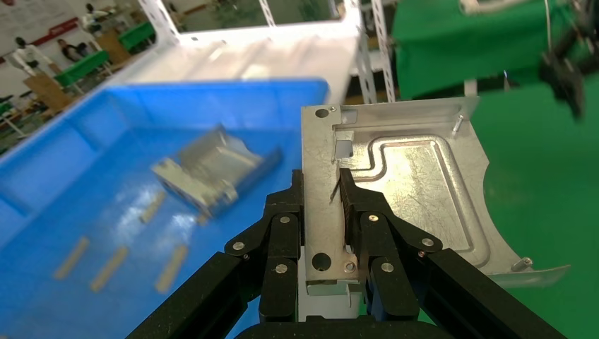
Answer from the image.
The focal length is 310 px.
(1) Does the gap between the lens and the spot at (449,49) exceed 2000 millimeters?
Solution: no
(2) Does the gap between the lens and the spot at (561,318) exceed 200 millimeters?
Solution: yes
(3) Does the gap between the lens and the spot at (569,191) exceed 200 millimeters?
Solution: yes
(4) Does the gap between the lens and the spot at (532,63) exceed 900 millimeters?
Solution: yes
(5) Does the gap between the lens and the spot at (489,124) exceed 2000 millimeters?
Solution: no
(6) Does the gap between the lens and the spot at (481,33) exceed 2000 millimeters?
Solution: no
